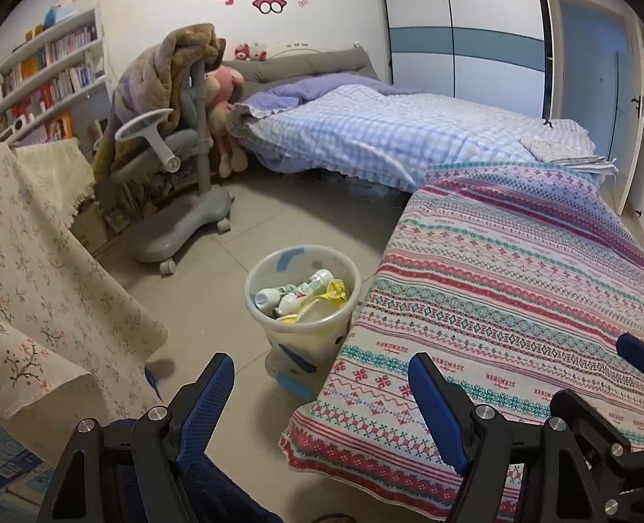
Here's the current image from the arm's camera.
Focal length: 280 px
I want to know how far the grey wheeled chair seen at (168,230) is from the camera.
About 39.9 inches.

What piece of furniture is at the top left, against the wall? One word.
Bookshelf

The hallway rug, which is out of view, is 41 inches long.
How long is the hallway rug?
The hallway rug is 41 inches long.

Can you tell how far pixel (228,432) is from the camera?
About 20.2 inches.

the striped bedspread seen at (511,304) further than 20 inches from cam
No.

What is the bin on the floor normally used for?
Holding rubbish

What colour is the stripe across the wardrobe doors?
The stripe is grey-blue.

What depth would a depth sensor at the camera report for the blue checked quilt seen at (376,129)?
About 32.2 inches.

